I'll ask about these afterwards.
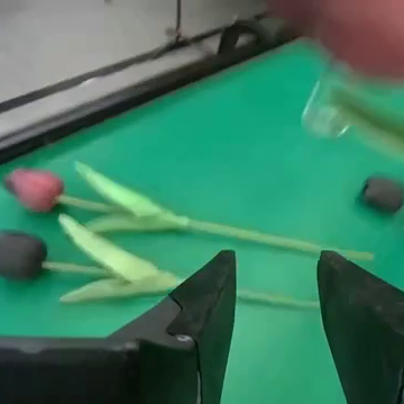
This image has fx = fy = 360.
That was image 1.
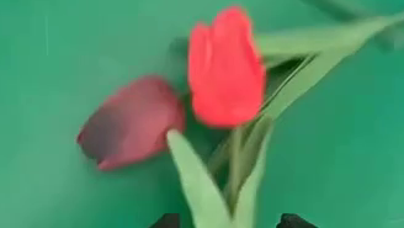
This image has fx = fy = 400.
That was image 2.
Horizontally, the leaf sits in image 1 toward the left.
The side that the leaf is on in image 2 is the right.
